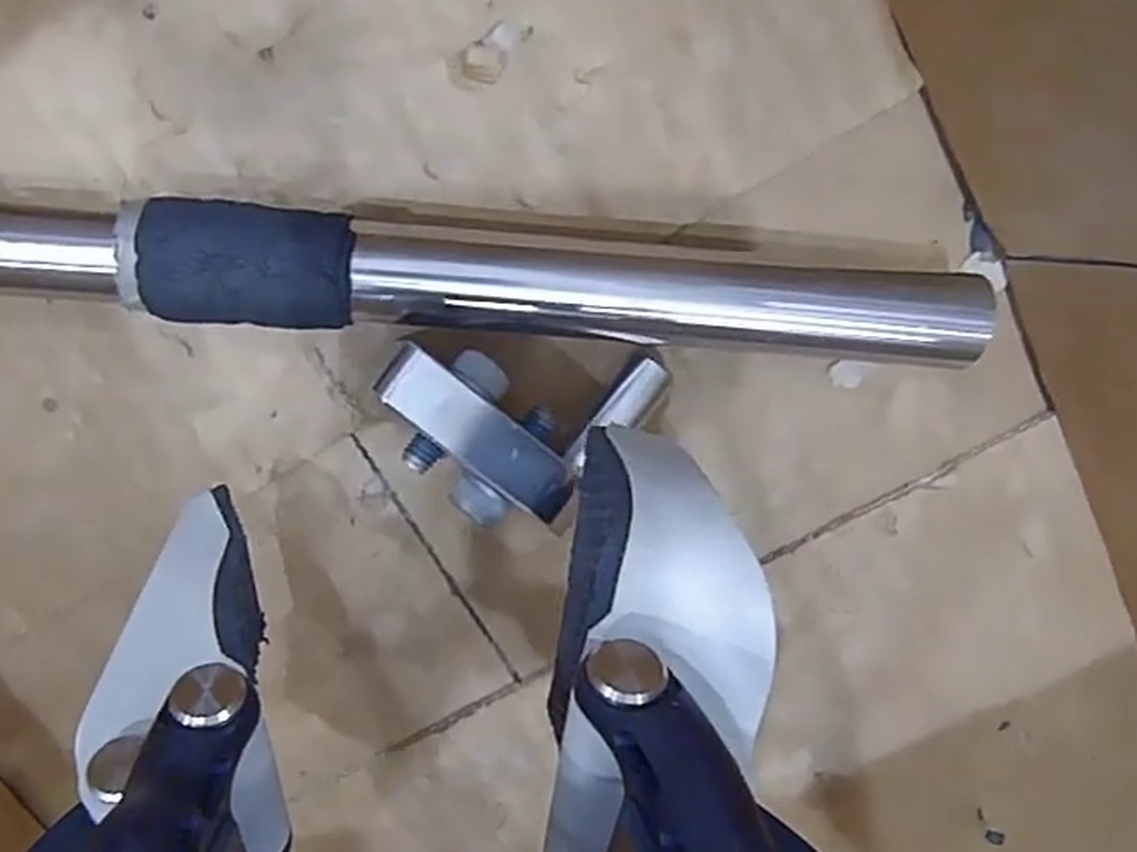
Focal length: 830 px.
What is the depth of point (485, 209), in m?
0.143
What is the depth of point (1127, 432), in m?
0.133
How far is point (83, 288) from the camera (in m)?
0.141
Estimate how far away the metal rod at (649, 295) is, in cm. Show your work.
Physical span ≈ 10.9 cm
Endpoints: (350, 269), (994, 325)
Span in the image = √((994 - 350)² + (325 - 269)²) = 646 px
Distance from the camera = focal length × physical span / span in the image = 830 × 10.9 / 646 = 14.0 cm
